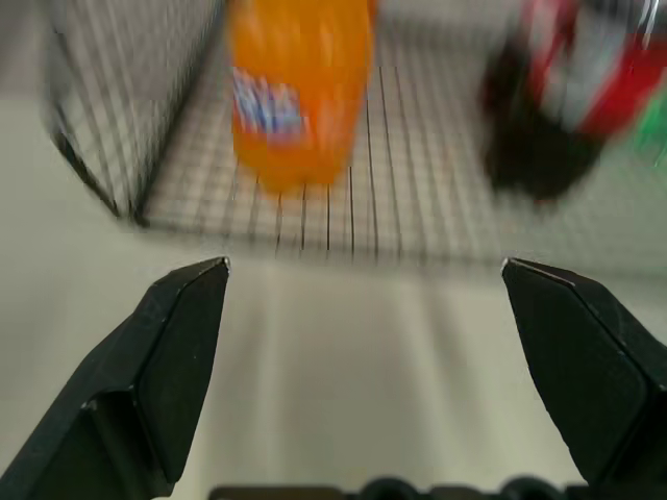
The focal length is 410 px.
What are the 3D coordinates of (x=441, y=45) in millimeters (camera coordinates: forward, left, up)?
(346, -92, 176)

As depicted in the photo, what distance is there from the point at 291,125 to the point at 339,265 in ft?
0.25

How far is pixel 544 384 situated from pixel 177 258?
6.65 inches

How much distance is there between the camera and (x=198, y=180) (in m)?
0.24

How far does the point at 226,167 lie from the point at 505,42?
0.20 m

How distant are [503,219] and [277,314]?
15.9cm

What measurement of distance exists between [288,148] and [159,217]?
0.08 meters

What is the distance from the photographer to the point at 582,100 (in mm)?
201

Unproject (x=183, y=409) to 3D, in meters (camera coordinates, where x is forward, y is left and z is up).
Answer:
(0.074, 0.027, -0.029)

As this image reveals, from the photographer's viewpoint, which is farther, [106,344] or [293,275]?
[293,275]

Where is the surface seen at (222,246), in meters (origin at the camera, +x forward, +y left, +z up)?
(0.212, 0.057, 0.003)

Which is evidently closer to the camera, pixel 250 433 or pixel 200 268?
pixel 200 268

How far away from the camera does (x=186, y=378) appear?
0.07 m

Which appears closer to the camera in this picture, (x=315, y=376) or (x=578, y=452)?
(x=578, y=452)

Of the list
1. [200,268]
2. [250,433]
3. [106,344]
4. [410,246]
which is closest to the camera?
[106,344]

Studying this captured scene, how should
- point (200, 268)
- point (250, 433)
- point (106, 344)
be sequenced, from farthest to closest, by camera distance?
point (250, 433) → point (200, 268) → point (106, 344)

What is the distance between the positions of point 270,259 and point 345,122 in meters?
0.08

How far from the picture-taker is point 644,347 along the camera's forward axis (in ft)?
0.21

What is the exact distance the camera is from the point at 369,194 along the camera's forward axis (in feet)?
0.83

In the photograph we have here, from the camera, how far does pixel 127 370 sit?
0.198 ft

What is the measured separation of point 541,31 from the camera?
8.53 inches

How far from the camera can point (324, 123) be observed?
19.1 cm

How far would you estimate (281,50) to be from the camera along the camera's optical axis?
6.69 inches
